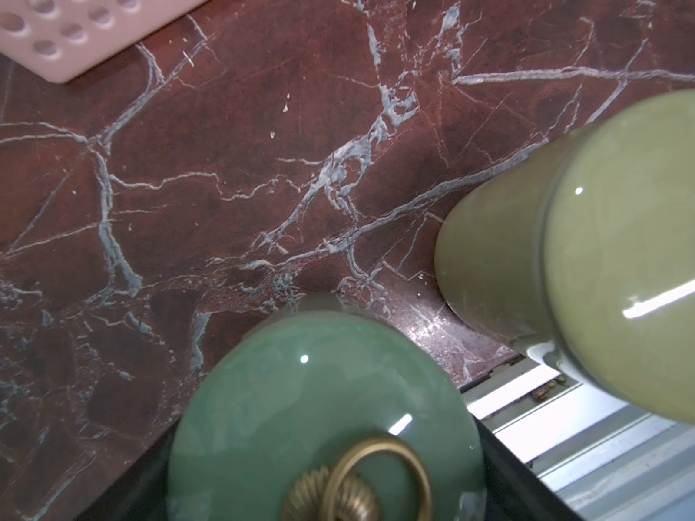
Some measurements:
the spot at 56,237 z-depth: 14.8 cm
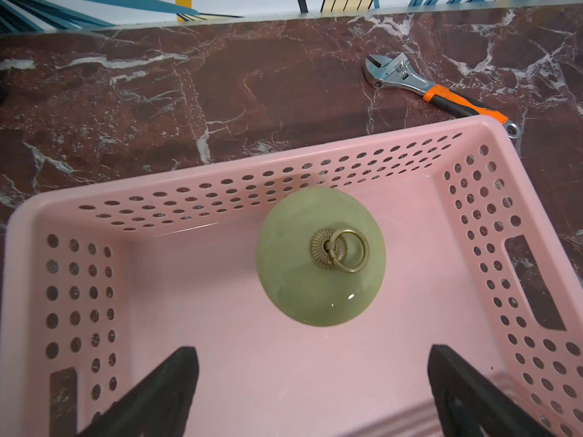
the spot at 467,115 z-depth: 27.3 cm
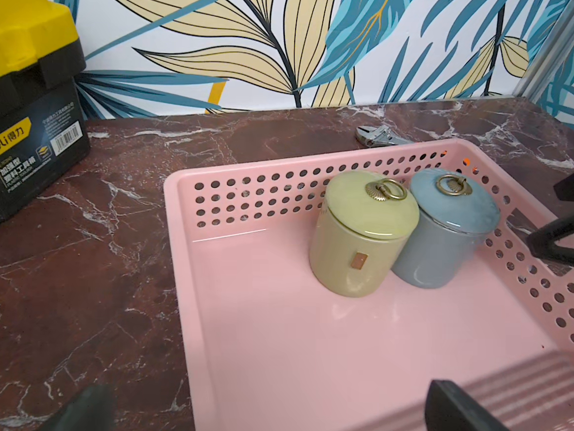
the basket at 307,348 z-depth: 28.4 cm
